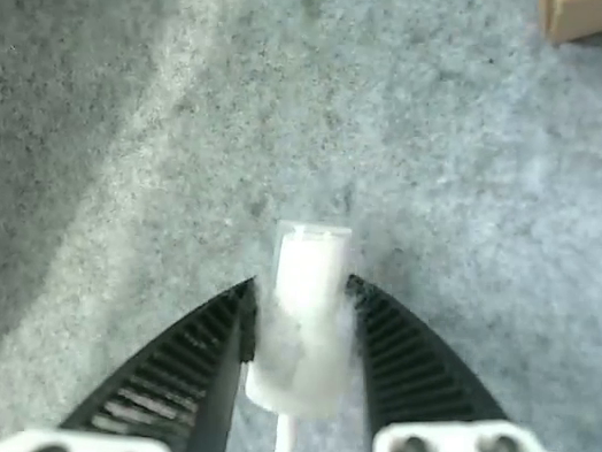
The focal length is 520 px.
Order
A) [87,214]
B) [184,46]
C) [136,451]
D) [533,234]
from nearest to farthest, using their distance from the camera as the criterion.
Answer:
[136,451], [533,234], [184,46], [87,214]

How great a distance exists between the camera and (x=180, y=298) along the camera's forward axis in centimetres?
16.7

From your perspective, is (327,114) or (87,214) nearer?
(327,114)

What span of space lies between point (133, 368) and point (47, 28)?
5.24 inches

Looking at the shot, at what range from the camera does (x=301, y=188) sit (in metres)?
0.15

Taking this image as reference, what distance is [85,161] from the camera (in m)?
0.17

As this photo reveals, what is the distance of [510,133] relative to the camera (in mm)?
126

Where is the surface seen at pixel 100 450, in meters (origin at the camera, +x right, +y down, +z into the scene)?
(-0.029, 0.032, 0.075)

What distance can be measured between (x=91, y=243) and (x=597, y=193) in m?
0.15

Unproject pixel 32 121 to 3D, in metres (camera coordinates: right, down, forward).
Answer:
(-0.096, -0.037, 0.182)

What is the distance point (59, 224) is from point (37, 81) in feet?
0.17

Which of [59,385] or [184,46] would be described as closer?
[184,46]

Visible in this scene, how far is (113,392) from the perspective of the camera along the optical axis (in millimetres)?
93

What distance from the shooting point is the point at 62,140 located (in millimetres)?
178

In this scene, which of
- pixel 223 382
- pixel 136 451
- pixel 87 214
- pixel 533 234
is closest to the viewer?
pixel 136 451

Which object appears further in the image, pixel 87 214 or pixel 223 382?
pixel 87 214

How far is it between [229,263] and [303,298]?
4.3 cm

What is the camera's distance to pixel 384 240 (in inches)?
5.53

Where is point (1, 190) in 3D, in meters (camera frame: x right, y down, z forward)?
(-0.112, -0.013, 0.191)

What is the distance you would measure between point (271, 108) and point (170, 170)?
40 millimetres

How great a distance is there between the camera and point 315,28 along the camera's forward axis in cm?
14.0

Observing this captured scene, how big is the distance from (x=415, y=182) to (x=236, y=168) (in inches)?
2.08

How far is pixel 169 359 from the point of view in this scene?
4.04 inches
